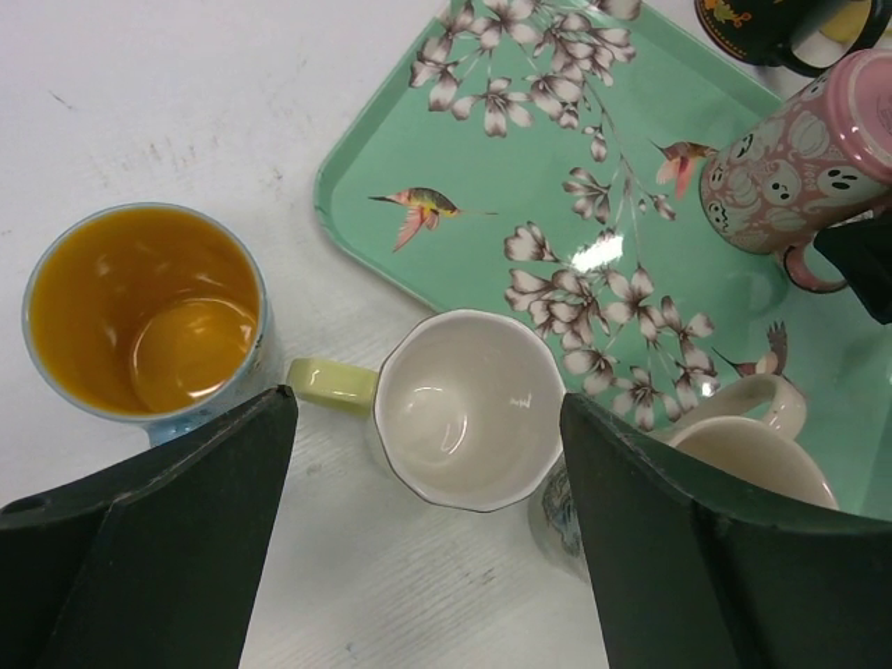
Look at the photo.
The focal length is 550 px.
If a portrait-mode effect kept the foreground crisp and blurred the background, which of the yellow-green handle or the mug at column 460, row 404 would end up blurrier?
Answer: the mug
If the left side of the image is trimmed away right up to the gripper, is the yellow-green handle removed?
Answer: yes
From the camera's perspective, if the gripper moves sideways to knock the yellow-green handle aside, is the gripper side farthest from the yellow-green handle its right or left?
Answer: right
